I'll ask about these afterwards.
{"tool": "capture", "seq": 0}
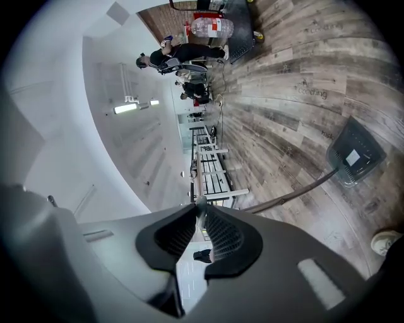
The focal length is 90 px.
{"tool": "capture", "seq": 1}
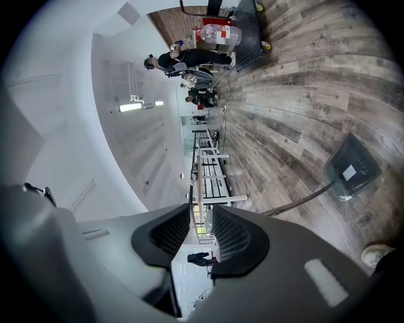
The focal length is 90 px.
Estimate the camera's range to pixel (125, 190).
Roughly 6.71 m.
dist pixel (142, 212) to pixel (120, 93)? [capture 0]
Around 14.47 m.
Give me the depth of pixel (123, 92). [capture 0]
It's 8.57 m away.
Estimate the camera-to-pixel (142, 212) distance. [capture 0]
It's about 8.56 m away.
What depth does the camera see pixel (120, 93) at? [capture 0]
8.45 m from the camera.
